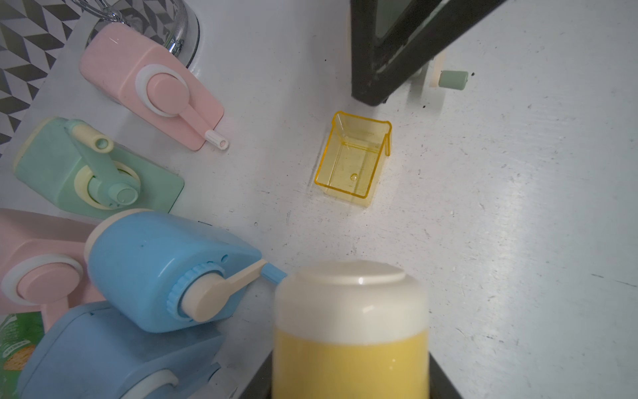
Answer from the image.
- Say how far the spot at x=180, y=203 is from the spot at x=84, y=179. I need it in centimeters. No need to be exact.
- about 8 centimetres
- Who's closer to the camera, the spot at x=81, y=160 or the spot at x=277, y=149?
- the spot at x=81, y=160
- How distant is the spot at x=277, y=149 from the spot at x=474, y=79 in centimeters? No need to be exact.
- about 19 centimetres
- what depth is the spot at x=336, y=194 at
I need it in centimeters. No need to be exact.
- about 20 centimetres
